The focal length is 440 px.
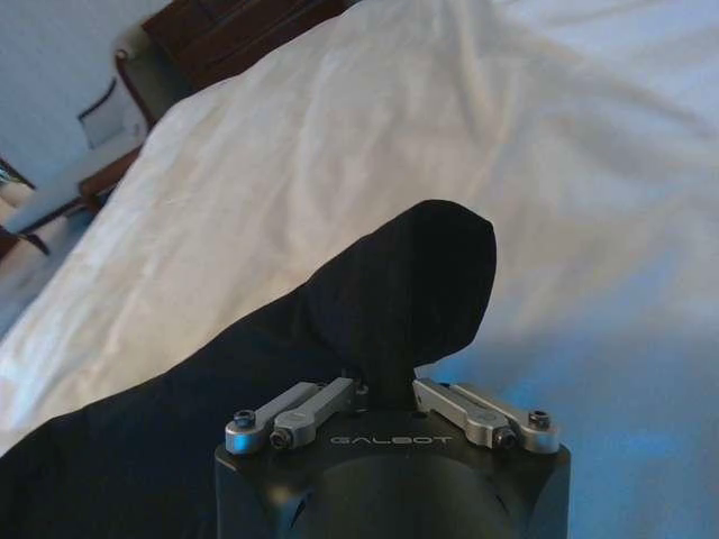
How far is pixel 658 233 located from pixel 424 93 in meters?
0.40

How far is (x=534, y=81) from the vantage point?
0.49m

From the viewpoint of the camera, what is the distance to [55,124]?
3536 millimetres

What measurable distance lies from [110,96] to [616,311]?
386.0 cm

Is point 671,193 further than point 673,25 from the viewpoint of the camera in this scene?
No

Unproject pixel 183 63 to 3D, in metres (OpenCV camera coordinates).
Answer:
(-1.087, -1.340, 2.778)

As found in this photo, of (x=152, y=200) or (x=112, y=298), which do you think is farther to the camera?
(x=152, y=200)

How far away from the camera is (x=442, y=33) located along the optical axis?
72.3 cm

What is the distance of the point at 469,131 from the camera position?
1.646ft

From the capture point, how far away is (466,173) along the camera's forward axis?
1.489ft

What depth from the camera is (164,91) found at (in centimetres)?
291.5

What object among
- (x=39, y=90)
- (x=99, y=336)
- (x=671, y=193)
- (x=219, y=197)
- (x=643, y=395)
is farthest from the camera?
(x=39, y=90)

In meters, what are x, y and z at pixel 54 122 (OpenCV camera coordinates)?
(-2.435, -1.225, 3.536)

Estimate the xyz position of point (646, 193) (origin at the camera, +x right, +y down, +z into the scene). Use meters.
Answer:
(0.218, -0.060, 0.325)

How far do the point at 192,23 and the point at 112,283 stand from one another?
251.5 cm

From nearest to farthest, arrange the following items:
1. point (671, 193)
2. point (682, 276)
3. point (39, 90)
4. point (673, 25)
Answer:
1. point (682, 276)
2. point (671, 193)
3. point (673, 25)
4. point (39, 90)

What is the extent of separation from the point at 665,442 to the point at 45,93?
4320 millimetres

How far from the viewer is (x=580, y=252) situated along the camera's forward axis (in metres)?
0.32

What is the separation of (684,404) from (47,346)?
78.3 centimetres

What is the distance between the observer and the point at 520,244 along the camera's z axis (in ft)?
1.16

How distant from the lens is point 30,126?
139.81 inches

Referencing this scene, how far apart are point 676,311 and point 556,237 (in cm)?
10.2

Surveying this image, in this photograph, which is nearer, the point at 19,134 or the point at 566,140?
the point at 566,140
